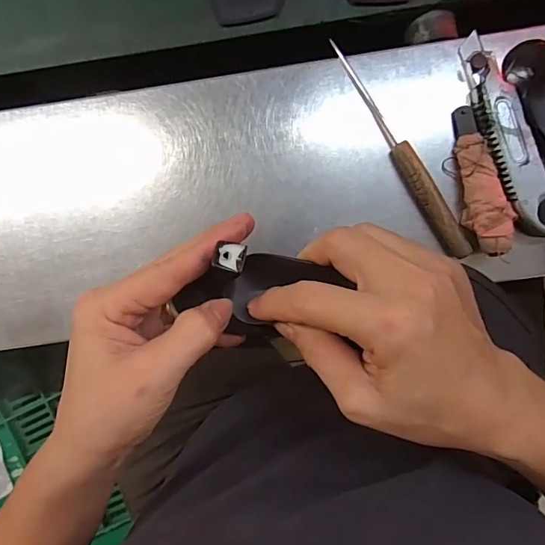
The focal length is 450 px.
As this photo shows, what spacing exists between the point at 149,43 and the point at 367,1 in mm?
190

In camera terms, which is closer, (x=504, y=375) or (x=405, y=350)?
(x=405, y=350)

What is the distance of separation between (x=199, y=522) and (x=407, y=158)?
27.7 centimetres

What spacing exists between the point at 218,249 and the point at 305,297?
0.05 meters

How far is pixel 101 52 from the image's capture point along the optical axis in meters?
0.38

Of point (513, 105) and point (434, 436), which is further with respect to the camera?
point (513, 105)

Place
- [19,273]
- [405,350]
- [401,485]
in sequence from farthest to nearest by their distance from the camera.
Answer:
1. [19,273]
2. [401,485]
3. [405,350]

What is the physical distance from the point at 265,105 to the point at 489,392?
0.26 meters

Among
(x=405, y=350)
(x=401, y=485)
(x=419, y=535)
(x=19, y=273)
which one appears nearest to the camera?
(x=405, y=350)

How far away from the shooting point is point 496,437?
213mm

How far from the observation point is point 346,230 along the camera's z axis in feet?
0.76

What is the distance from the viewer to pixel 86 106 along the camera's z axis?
364 millimetres

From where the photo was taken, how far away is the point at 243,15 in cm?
37.1

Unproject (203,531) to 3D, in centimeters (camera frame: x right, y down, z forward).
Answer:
(-3.3, 12.4, 22.3)

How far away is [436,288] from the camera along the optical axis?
0.20 metres

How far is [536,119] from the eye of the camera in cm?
34.7

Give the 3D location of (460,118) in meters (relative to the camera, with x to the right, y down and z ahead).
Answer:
(0.149, -0.124, 0.354)

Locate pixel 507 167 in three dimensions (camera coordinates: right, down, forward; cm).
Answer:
(17.8, -8.1, 33.9)

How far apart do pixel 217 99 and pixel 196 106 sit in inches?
0.71

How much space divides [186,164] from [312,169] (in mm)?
103

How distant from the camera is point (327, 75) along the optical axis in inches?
14.02

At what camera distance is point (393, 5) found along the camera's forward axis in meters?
0.37

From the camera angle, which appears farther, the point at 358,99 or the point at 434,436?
the point at 358,99
